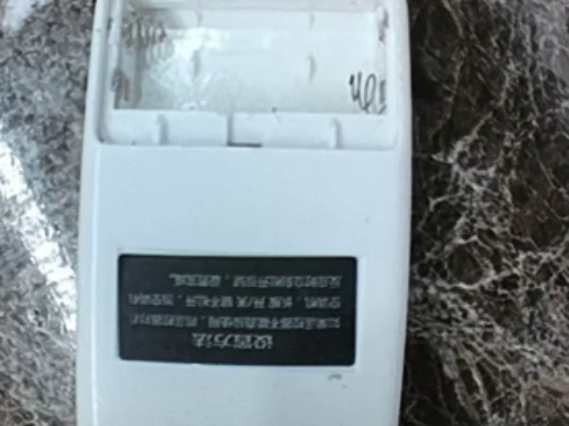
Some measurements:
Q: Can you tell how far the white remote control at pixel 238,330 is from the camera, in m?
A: Approximately 0.085 metres
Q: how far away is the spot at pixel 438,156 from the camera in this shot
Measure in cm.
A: Approximately 10.4 centimetres
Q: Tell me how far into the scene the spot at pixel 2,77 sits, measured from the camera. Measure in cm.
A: Approximately 10.5 centimetres
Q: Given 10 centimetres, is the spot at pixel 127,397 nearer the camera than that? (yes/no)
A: Yes
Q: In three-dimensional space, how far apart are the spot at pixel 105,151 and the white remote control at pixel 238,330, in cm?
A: Approximately 3.5 centimetres
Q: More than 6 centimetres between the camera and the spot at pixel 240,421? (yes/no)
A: Yes
